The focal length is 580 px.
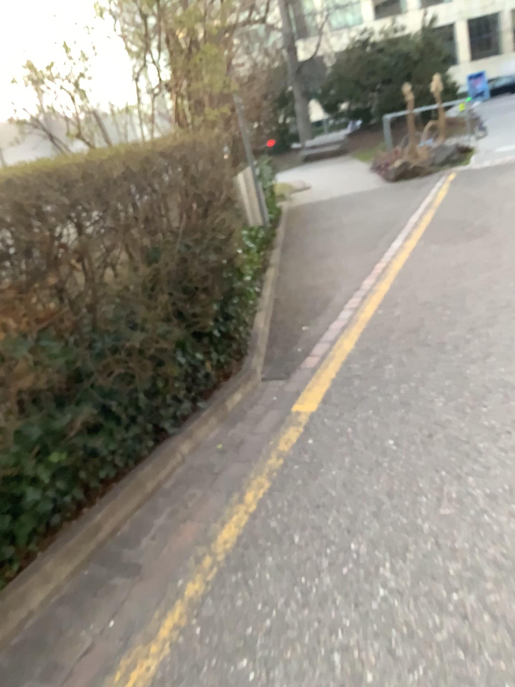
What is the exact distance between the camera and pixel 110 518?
7.83 feet

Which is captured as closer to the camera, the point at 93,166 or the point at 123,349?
the point at 93,166

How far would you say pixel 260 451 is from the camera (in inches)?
111

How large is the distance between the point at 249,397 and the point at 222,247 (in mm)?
900

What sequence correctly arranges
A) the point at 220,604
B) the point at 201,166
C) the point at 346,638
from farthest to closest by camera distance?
1. the point at 201,166
2. the point at 220,604
3. the point at 346,638

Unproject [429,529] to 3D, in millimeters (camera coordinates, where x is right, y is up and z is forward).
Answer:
(603, -671, 2018)

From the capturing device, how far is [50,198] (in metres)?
2.16

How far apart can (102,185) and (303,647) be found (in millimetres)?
1838

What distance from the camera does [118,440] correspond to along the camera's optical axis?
2586mm

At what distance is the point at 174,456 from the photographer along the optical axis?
2.81 m

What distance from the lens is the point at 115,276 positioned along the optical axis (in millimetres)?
2443

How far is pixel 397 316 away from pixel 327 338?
0.54 m

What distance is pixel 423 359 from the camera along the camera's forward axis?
3361 mm

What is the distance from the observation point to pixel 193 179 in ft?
10.0

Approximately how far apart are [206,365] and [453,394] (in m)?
1.32

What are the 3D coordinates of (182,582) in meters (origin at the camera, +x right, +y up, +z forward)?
(-0.26, -0.88, 2.07)

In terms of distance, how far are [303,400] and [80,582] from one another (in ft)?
4.98

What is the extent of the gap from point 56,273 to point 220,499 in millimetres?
1160

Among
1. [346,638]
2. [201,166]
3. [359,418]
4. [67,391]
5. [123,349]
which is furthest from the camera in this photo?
[201,166]

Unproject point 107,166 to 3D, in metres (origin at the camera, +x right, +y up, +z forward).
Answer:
(-0.62, 0.70, 2.40)

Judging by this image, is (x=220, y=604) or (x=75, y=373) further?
(x=75, y=373)

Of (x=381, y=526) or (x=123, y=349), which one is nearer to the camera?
(x=381, y=526)

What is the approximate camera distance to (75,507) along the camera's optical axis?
7.81 ft
